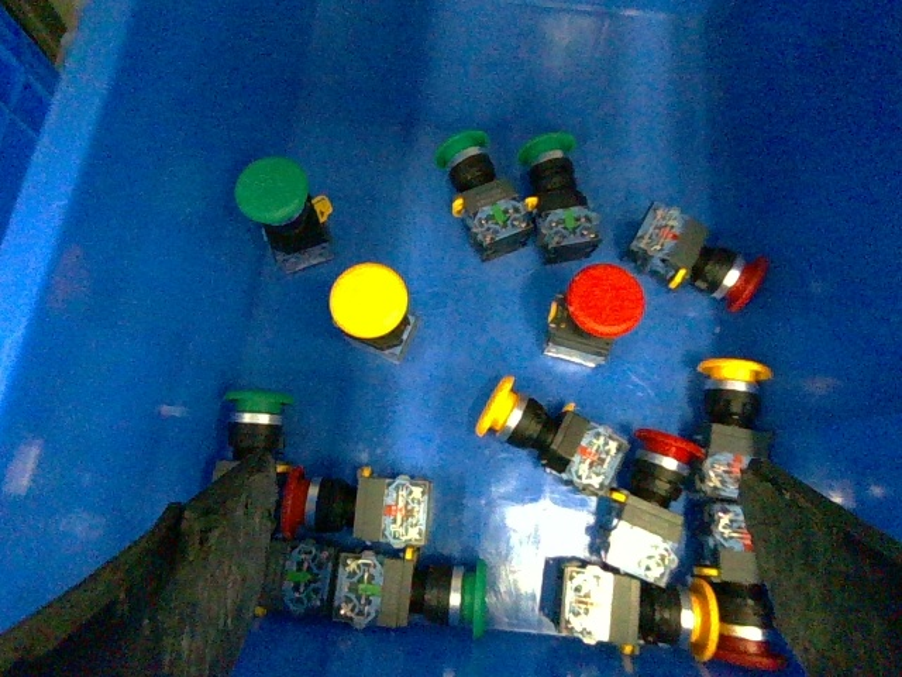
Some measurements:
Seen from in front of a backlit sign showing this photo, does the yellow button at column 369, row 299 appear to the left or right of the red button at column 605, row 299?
left
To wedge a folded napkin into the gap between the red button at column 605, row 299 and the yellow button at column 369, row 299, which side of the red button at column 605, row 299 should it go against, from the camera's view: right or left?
left
